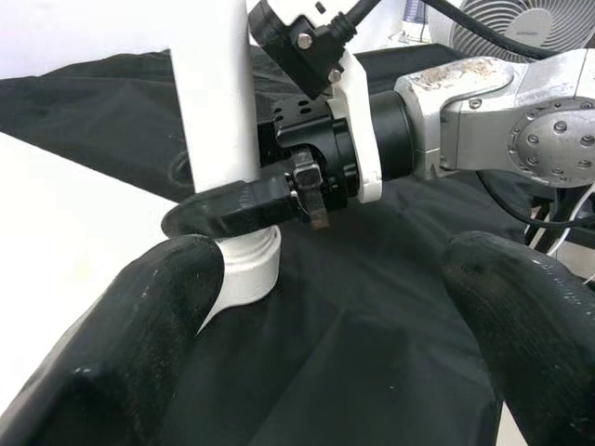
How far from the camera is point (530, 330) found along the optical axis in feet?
0.220

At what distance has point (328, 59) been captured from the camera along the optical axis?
0.163 metres

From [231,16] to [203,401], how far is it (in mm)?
197

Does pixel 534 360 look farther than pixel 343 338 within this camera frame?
No

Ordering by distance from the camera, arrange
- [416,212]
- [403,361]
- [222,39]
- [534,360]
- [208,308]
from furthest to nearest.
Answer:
[416,212], [403,361], [222,39], [208,308], [534,360]

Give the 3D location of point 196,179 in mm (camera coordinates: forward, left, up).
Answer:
(212, 58, 24)

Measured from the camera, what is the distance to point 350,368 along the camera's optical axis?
223mm

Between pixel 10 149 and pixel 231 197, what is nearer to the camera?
pixel 231 197

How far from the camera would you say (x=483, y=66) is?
19.7 centimetres

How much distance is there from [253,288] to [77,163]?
0.226m

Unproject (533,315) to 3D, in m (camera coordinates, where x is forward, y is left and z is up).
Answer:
(0.067, -0.041, -0.017)

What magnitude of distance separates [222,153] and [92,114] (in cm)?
29.2

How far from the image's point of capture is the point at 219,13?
6.56 inches

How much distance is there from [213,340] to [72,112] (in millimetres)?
323

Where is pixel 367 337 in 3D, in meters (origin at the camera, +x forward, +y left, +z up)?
(0.239, -0.042, -0.073)

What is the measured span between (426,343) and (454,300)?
151 mm

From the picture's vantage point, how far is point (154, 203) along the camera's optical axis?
0.305m

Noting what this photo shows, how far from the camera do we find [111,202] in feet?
0.997

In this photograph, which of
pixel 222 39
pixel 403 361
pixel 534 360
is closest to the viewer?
pixel 534 360

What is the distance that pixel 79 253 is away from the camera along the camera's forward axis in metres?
0.256

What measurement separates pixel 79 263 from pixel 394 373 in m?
0.213

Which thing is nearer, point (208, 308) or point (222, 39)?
point (208, 308)

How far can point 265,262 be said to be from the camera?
24.0cm
